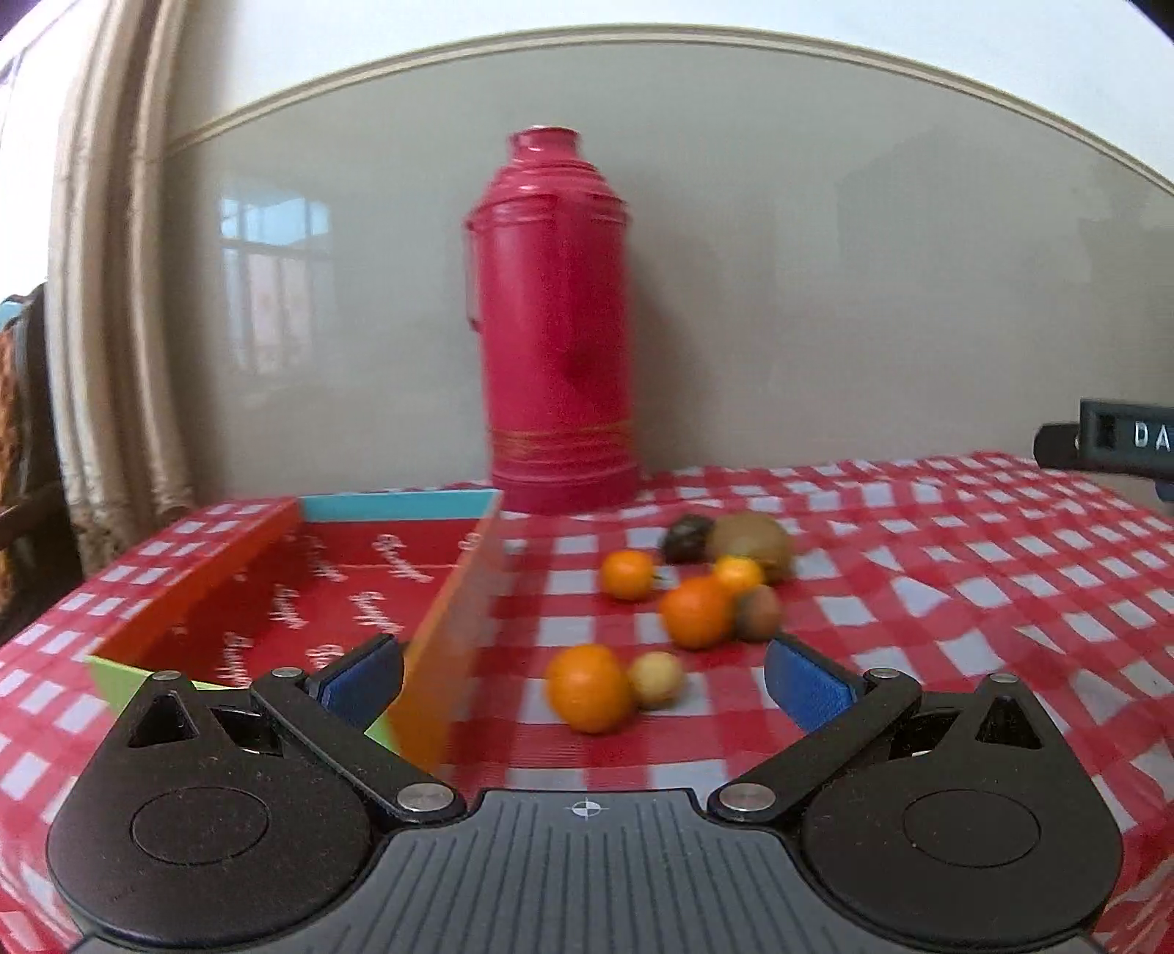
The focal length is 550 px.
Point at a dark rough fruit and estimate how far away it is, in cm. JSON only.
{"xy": [682, 544], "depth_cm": 37.4}
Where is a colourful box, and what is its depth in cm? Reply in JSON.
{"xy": [323, 574], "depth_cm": 38.3}
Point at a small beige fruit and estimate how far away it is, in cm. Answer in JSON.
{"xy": [658, 674], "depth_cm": 22.8}
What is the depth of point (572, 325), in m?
0.416
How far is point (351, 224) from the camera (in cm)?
55.1
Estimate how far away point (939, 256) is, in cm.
53.8
